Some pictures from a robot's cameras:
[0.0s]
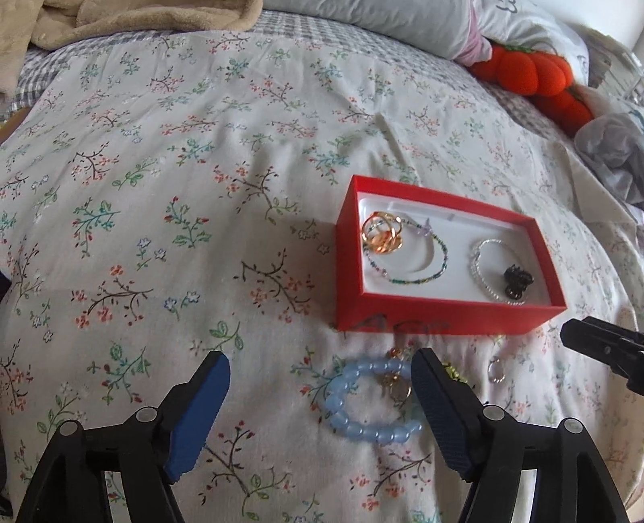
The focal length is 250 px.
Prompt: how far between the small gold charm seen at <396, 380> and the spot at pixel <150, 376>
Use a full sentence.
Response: The direct distance between the small gold charm seen at <396, 380> and the spot at pixel <150, 376> works out to 15.9 centimetres.

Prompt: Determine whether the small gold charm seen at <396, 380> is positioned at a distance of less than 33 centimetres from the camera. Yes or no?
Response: yes

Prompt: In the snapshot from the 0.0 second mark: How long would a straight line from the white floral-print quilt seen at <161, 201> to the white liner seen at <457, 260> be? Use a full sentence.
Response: Measured point to point, the white floral-print quilt seen at <161, 201> and the white liner seen at <457, 260> are 23.6 centimetres apart.

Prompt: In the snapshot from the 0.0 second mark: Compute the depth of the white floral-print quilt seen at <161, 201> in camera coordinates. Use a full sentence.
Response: The camera sees the white floral-print quilt seen at <161, 201> at a depth of 20.8 centimetres.

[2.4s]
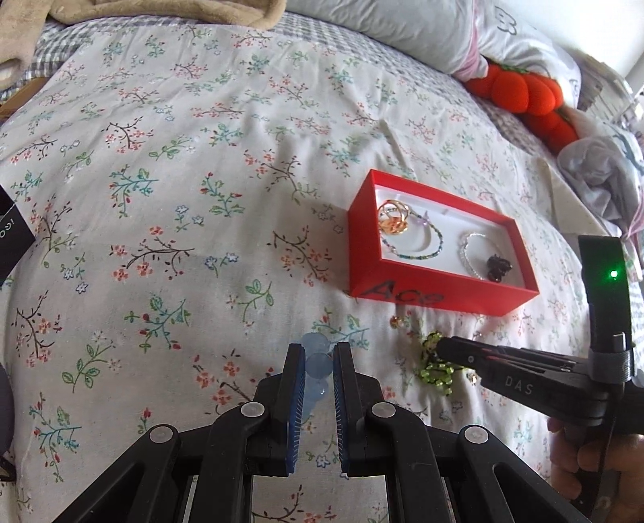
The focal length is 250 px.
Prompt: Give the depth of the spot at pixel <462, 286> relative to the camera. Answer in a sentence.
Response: The camera's distance to the spot at pixel <462, 286> comes out to 21.8 centimetres.

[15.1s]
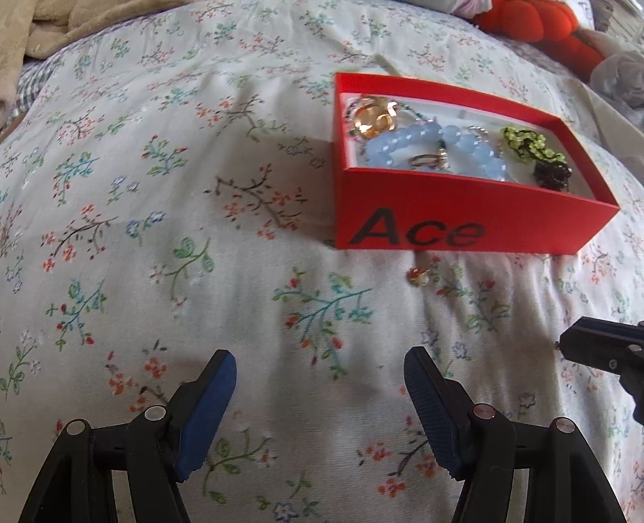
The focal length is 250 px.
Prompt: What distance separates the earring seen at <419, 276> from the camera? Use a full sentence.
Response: The camera is separated from the earring seen at <419, 276> by 15.2 centimetres.

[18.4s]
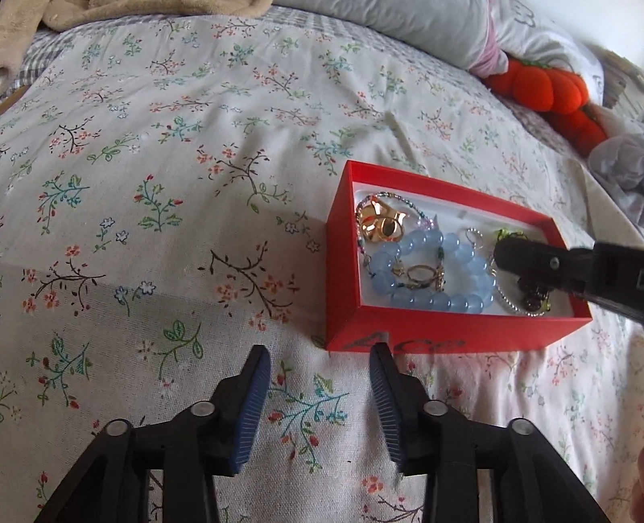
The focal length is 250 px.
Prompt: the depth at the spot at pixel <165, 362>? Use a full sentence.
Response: In this image, the depth of the spot at pixel <165, 362> is roughly 12.5 centimetres.

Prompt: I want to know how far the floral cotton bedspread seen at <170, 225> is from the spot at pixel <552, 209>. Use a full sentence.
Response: The real-world distance between the floral cotton bedspread seen at <170, 225> and the spot at pixel <552, 209> is approximately 49.4 centimetres.

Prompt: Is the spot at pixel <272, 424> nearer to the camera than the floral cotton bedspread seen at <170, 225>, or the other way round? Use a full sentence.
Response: The floral cotton bedspread seen at <170, 225> and the spot at pixel <272, 424> differ in depth, and the closer of them is the spot at pixel <272, 424>.

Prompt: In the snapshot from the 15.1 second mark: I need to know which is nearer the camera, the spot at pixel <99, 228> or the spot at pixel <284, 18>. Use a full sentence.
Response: Between the spot at pixel <99, 228> and the spot at pixel <284, 18>, the one more in the foreground is the spot at pixel <99, 228>.

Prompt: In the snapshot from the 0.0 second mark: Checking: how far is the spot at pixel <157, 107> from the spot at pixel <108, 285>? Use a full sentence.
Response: Going straight from the spot at pixel <157, 107> to the spot at pixel <108, 285> covers 24.1 centimetres.

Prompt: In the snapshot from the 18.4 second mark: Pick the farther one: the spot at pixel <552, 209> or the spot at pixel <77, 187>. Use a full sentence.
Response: Of the spot at pixel <552, 209> and the spot at pixel <77, 187>, the more remote from the camera is the spot at pixel <552, 209>.

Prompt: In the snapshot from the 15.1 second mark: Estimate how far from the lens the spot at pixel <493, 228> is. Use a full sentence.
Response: Looking through the camera, the spot at pixel <493, 228> is about 13.7 centimetres away.

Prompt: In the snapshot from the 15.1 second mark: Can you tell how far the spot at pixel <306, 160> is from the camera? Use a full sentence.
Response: In camera coordinates, the spot at pixel <306, 160> has a depth of 18.3 centimetres.

